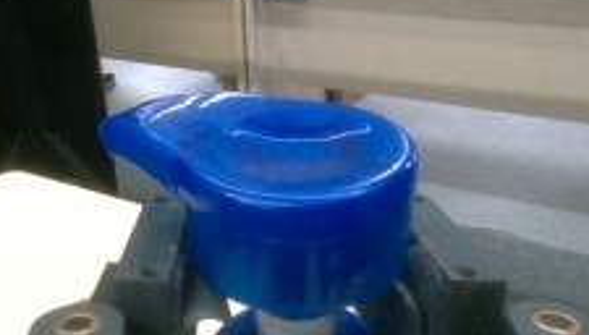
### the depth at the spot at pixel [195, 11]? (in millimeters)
Approximately 1681 millimeters.

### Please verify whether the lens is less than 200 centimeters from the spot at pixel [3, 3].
yes

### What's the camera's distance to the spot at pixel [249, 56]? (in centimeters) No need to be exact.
Its depth is about 166 centimeters.

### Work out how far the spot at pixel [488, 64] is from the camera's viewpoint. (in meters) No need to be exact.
1.42 meters.

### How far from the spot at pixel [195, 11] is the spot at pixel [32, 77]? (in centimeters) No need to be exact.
About 53 centimeters apart.

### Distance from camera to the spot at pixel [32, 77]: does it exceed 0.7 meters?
yes

